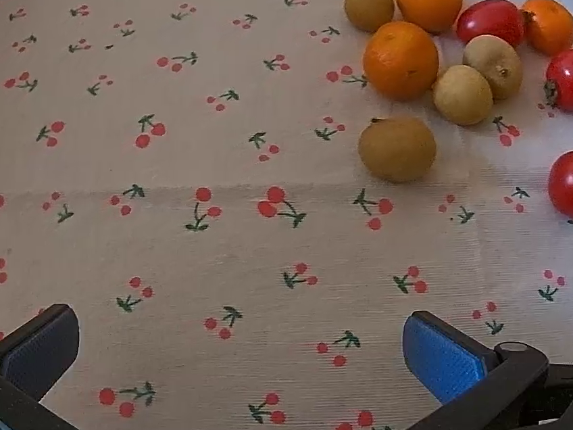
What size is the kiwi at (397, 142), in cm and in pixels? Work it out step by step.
Physical size ≈ 2.5 cm
Edge pixels: (397, 117), (397, 182)
Size in pixels = 182 - 117 = 65 px
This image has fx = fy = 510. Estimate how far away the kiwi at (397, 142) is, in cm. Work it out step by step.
Distance from the camera = focal length * physical size / size in pixels = 510 * 2.5 / 65 = 19.6 cm
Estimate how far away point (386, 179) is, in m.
0.193
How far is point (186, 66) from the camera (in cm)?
23.8
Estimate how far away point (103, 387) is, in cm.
16.5
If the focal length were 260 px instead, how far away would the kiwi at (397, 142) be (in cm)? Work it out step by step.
Distance from the camera = focal length * physical size / size in pixels = 260 * 2.5 / 65 = 10.0 cm
